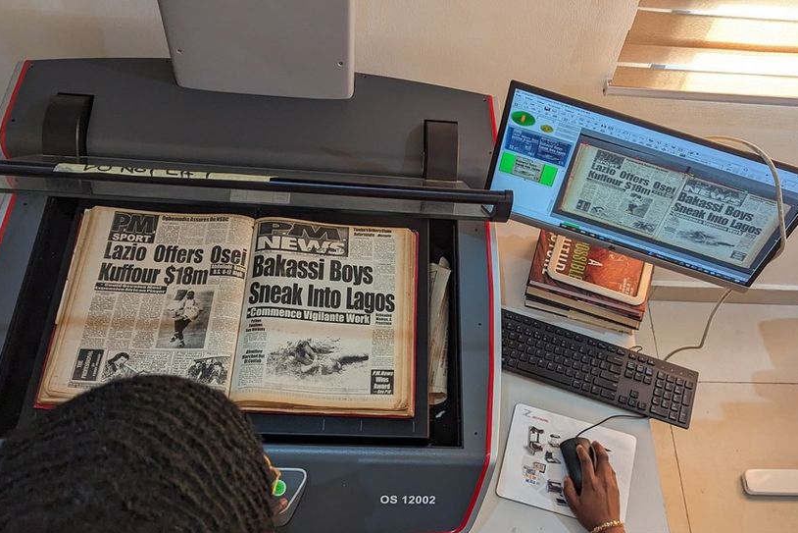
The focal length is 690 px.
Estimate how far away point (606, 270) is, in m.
1.250
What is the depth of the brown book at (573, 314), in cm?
127.1
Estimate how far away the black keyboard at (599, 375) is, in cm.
122.1
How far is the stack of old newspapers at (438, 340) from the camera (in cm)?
104.3
